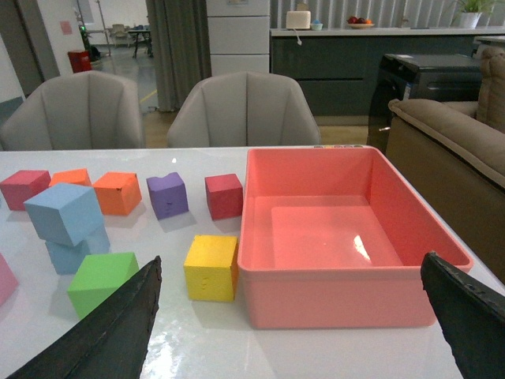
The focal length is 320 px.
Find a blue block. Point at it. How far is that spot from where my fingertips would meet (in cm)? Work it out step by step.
Where the fingertips would meet: pixel (277, 263), depth ≈ 10.0 cm
Blue block: pixel (65, 215), depth ≈ 40.5 cm
Forward = object depth − fingertip depth = 40.5 − 10.0 = 30.5 cm
Right of the fingertips ≈ -25.0 cm
Down from the fingertips ≈ 0.6 cm
Straight-line distance = √(forward² + right² + down²) = √(30.5² + (-25.0)² + 0.6²) = 39.4 cm
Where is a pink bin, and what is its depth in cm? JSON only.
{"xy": [337, 236], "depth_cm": 53.5}
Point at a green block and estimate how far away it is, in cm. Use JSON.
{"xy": [102, 272], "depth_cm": 37.8}
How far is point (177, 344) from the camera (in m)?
0.366
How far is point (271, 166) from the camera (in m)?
0.621
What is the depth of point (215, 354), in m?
0.355
